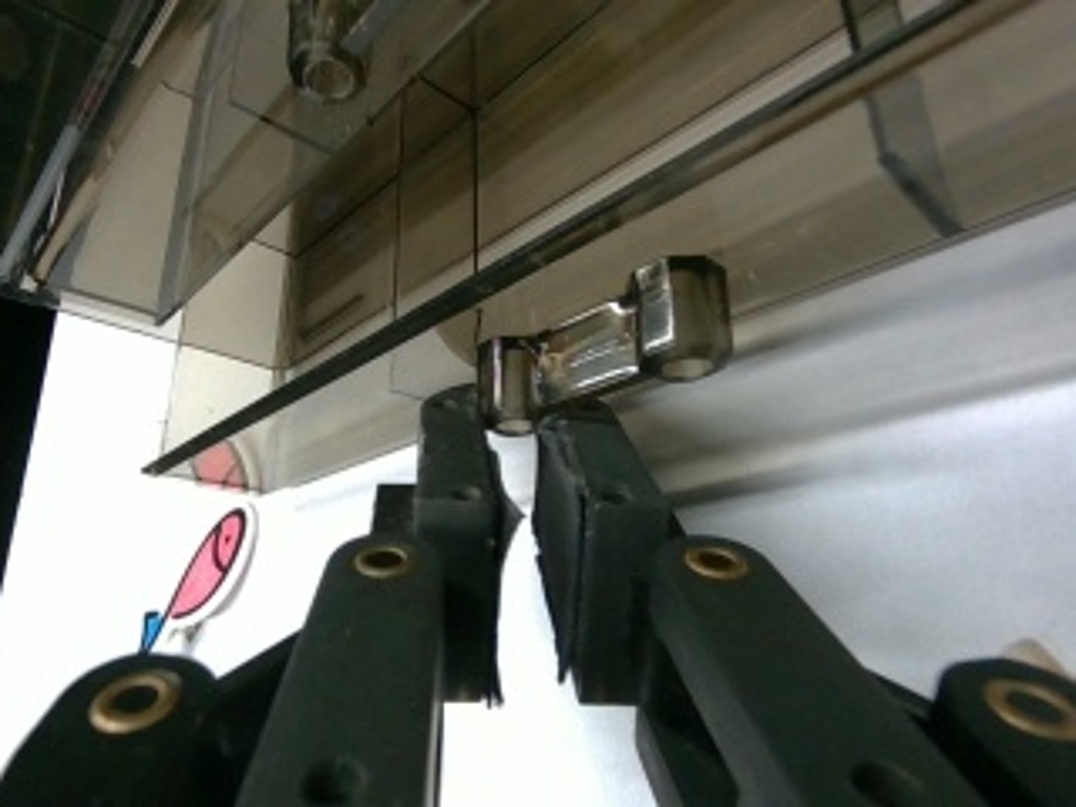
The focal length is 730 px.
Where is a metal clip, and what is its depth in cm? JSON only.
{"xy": [657, 334], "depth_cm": 6.8}
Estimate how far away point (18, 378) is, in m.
0.52
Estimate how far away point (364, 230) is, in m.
0.17
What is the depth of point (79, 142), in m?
0.11
